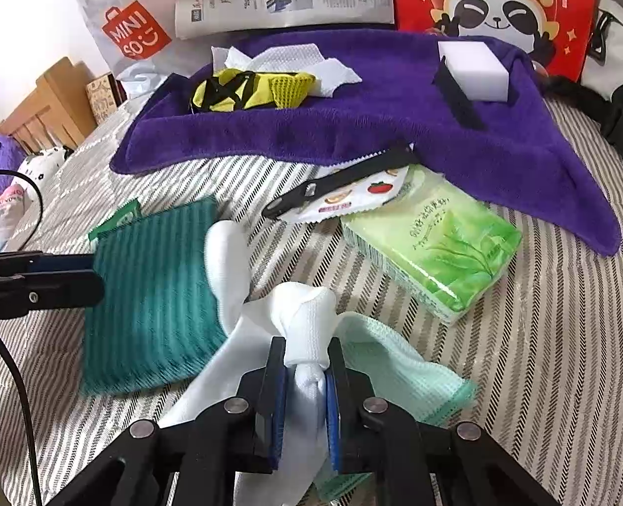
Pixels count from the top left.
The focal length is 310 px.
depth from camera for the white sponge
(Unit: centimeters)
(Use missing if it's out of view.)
19.3
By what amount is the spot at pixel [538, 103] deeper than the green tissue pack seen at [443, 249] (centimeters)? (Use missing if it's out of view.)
4.2
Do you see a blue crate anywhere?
no
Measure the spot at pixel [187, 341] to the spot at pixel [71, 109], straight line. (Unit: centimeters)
91.3
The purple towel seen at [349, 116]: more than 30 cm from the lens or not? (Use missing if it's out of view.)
no
